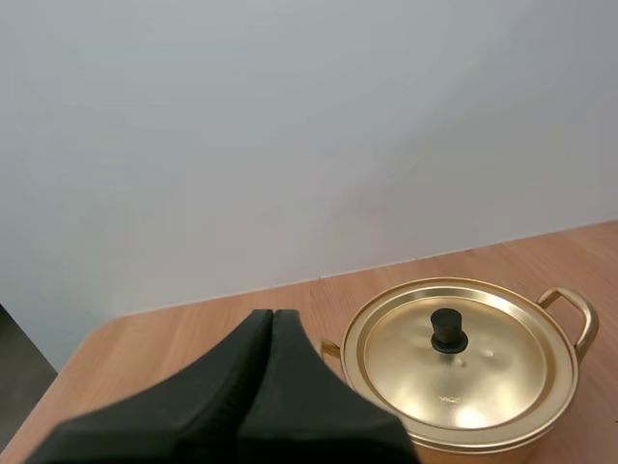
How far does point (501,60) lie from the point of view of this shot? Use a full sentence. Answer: Seen from the camera, point (501,60) lies at a depth of 16 in.
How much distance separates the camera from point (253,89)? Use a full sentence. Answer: The scene depth at point (253,89) is 16 in.
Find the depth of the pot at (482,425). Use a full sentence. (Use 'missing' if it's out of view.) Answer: Judging by eye, the pot at (482,425) is 9 in from the camera.
